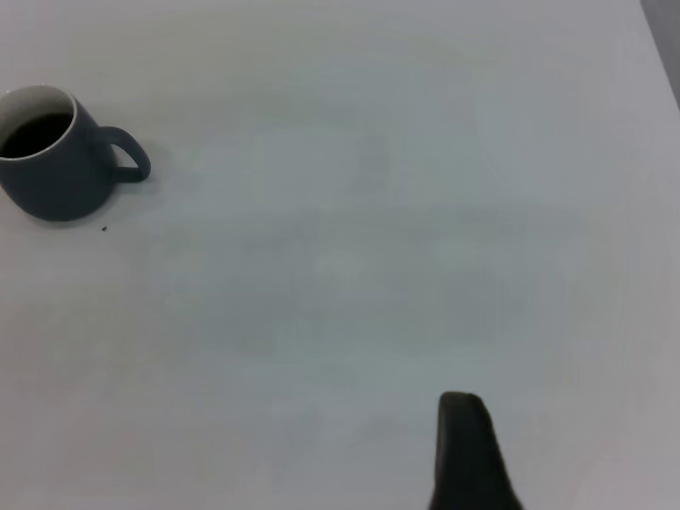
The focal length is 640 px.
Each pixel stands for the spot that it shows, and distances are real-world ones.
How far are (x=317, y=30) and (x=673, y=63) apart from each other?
339 mm

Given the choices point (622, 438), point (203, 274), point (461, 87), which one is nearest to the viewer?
point (622, 438)

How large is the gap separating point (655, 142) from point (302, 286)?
33.1cm

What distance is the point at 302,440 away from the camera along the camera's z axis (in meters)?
0.457

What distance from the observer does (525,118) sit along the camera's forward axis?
0.582m

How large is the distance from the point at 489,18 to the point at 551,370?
1.178 ft

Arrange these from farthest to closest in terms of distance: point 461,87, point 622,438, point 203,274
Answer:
point 461,87, point 203,274, point 622,438

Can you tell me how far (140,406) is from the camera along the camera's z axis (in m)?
0.473

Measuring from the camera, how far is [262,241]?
53.4 cm

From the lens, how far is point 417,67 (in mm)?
615

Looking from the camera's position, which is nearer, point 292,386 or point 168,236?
point 292,386

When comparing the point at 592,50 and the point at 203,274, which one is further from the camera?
the point at 592,50

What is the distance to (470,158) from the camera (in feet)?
1.853

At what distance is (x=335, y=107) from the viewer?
1.957ft

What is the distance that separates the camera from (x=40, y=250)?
1.766 ft

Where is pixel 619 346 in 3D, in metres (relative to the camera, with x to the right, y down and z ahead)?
(0.211, 0.064, 0.482)

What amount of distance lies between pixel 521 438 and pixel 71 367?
33.2 cm

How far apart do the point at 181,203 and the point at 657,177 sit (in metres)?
0.403

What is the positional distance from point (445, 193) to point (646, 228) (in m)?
0.162

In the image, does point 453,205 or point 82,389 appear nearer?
point 82,389

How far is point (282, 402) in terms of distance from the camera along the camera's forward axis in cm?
47.1

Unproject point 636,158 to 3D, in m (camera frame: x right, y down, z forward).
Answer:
(0.259, -0.087, 0.558)

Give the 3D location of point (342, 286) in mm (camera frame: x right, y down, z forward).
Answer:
(7, 21, 512)
